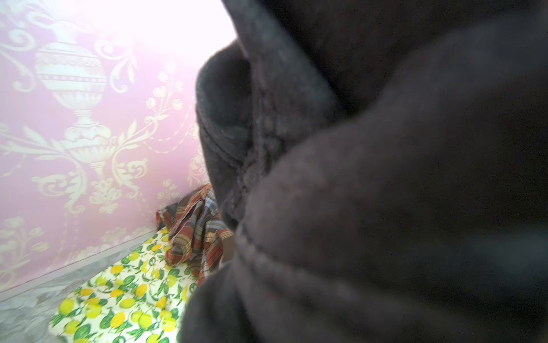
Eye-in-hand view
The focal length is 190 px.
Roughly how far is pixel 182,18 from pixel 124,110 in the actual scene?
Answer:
About 8.1 inches, straight-line.
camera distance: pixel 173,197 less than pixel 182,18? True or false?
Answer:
false
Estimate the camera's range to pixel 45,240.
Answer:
It's about 15.7 inches away.
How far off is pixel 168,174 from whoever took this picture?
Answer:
Somewhere near 20.5 inches.
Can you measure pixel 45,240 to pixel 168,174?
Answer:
Best guess: 10.2 inches.
